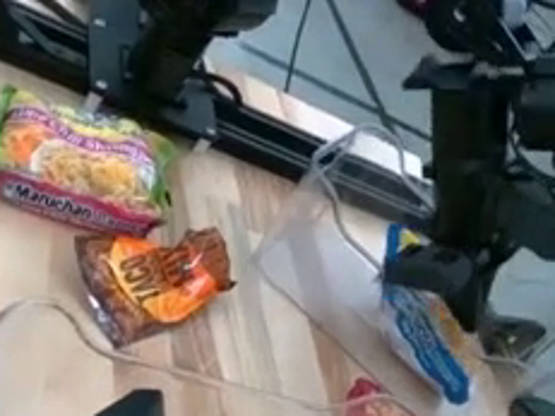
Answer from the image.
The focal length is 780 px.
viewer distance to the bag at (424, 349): 65.5 cm.
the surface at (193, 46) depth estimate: 68.3 cm.
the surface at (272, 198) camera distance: 75.1 cm.
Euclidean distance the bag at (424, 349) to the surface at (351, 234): 17.0 cm.
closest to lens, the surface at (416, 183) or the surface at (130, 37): The surface at (130, 37).
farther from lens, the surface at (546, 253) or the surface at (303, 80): The surface at (303, 80).
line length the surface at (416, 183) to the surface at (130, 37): 36.9 cm.
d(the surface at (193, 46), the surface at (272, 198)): 16.0 cm.
